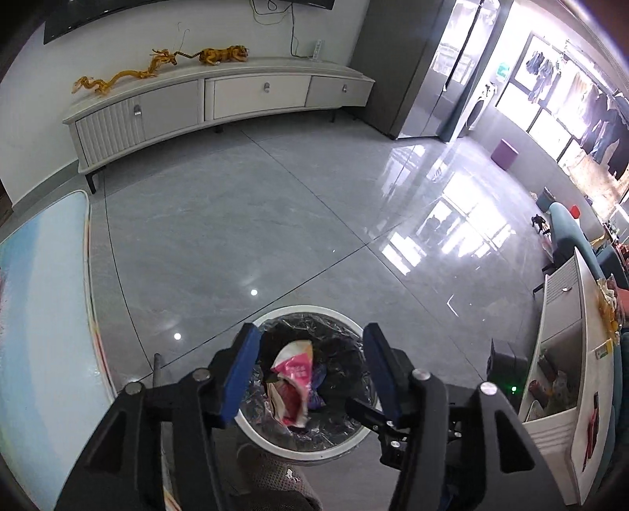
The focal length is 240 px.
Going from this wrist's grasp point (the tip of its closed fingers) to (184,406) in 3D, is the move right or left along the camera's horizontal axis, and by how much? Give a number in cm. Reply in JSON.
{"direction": "left", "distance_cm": 4.0}

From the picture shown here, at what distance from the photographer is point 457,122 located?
1.73m

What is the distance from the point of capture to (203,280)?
659 millimetres

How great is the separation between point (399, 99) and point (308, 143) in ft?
2.56

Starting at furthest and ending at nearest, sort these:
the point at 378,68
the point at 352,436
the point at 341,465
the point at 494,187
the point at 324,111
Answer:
the point at 494,187, the point at 324,111, the point at 378,68, the point at 341,465, the point at 352,436

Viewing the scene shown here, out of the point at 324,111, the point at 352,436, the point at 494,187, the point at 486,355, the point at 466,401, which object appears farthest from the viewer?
the point at 494,187

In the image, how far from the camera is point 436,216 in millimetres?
1125

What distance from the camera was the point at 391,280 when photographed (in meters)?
0.81

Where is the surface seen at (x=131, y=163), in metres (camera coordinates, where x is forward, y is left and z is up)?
(0.865, 0.881, 0.499)

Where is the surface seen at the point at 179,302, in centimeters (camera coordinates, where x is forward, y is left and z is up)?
(60.1, 37.1, -10.7)

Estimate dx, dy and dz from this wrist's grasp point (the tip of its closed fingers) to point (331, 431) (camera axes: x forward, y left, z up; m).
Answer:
(0.170, -0.031, -0.216)

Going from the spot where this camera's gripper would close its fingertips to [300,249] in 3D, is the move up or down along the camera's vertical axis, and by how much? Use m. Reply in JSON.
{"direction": "up", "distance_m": 0.085}

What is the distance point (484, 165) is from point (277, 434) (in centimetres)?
305.5

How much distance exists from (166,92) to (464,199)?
1.79 meters

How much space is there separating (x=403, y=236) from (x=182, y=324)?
0.88 metres

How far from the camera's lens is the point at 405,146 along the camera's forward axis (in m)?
1.56

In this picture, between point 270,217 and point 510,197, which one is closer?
point 270,217

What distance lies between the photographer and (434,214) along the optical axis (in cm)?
112.4

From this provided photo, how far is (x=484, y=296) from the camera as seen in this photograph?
88.6cm

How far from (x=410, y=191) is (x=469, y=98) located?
1560 mm

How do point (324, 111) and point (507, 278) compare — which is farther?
point (324, 111)

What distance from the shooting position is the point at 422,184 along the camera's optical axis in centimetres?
127.0

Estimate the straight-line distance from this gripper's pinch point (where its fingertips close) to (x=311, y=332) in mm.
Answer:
257

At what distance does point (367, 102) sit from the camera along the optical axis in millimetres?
1487

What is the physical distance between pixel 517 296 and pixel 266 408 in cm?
137.8

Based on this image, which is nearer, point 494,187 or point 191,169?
point 191,169

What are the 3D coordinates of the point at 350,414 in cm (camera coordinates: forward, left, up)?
(18.5, -3.5, -13.4)
